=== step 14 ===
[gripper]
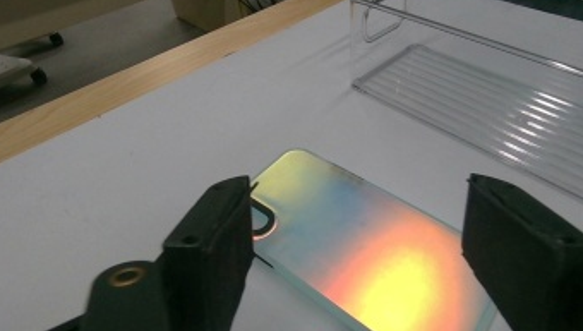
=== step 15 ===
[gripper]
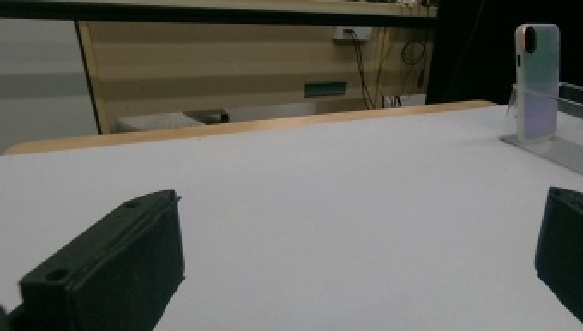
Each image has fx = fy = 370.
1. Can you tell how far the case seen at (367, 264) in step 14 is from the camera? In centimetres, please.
19 centimetres
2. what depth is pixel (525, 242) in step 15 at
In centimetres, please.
27 centimetres
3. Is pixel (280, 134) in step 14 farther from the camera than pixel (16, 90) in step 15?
No
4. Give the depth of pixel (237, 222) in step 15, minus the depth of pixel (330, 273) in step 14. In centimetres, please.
10 centimetres
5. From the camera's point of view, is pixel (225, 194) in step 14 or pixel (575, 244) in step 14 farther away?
Pixel (225, 194) in step 14
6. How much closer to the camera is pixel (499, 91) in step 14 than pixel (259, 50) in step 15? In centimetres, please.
122 centimetres
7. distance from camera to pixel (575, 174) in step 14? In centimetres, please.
22 centimetres
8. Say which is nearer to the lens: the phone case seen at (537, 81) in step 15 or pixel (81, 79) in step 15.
The phone case seen at (537, 81) in step 15
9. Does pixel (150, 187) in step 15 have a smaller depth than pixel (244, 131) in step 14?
No
